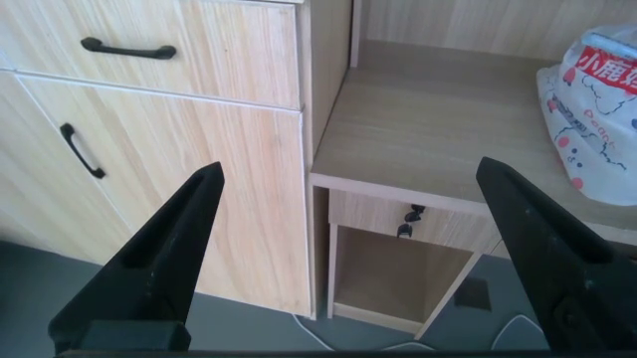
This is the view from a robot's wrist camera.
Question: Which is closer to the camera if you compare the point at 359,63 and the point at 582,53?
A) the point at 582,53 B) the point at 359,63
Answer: A

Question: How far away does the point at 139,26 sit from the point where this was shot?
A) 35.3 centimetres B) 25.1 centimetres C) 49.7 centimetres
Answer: A

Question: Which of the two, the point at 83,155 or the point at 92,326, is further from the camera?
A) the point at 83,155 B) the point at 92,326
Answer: A

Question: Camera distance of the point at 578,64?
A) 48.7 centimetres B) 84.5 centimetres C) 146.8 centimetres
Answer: A

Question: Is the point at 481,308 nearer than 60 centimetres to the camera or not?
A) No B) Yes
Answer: A

